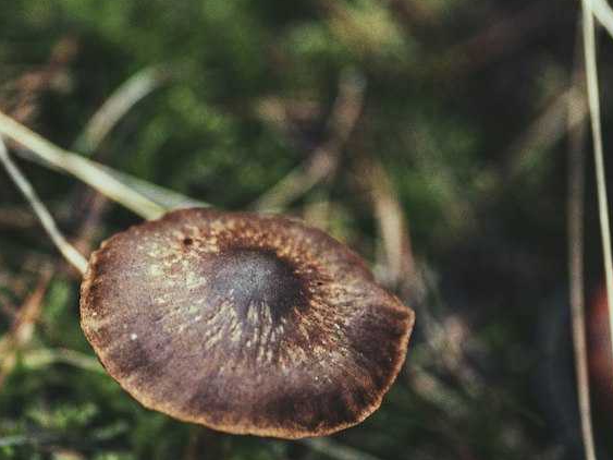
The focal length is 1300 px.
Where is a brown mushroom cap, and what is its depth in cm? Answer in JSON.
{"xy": [242, 322], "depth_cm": 14.9}
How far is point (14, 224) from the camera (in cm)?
20.2
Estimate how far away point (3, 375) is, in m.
0.183
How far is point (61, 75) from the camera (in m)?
0.219
